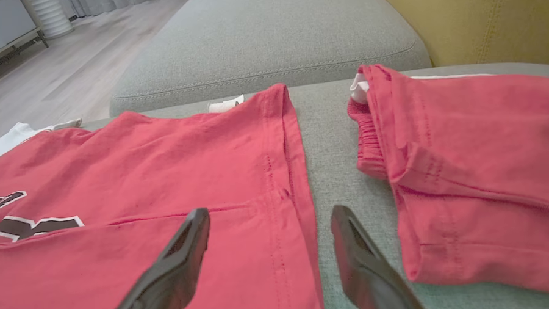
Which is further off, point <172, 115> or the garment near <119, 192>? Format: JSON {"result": "point <172, 115>"}
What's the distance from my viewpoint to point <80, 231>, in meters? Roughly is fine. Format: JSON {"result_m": 0.17}
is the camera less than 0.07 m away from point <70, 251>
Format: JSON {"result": false}
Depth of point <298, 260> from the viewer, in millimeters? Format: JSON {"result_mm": 137}
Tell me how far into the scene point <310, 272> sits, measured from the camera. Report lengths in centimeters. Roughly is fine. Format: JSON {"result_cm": 13}
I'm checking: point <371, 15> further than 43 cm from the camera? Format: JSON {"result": true}
